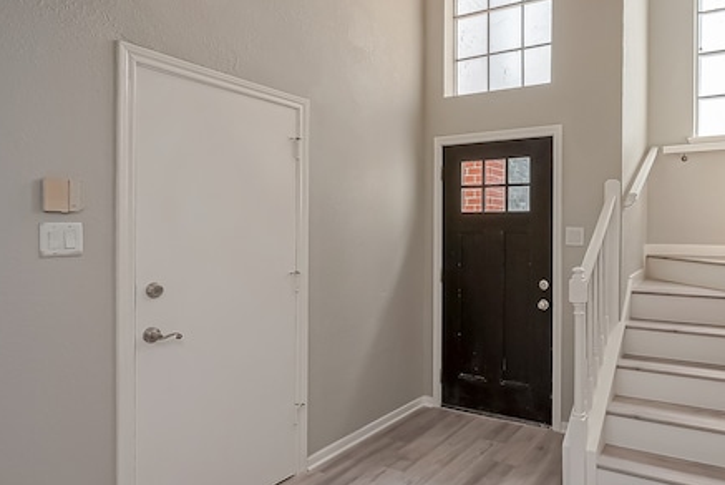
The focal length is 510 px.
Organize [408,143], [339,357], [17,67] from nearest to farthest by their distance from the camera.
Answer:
1. [17,67]
2. [339,357]
3. [408,143]

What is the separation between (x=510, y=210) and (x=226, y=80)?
7.07 feet

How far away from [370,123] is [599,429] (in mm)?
2338

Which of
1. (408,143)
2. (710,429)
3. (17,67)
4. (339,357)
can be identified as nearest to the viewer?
(17,67)

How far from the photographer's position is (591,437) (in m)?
2.58

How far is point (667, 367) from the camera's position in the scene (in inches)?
108

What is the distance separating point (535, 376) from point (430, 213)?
145 centimetres

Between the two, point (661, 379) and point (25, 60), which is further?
point (661, 379)

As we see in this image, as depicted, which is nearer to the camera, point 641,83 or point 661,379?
point 661,379

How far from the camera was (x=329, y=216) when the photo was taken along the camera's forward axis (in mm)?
3176

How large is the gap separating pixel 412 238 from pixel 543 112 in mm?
1340

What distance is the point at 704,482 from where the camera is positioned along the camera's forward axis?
2.26m

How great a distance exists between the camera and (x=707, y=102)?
3795 mm

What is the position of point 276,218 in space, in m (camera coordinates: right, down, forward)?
(-0.45, -0.13, 2.83)

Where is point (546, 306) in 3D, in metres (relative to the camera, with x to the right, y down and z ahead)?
(1.30, 0.45, 3.46)

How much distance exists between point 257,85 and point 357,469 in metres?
2.22

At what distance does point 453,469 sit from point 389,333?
1.05 meters

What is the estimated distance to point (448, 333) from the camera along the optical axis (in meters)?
3.98

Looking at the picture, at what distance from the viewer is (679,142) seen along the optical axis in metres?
3.86

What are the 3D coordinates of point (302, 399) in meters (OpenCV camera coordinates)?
(-0.33, 0.90, 3.01)

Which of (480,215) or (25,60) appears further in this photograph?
(480,215)

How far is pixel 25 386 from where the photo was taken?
1953 millimetres

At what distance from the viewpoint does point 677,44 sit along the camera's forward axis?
3.84 metres
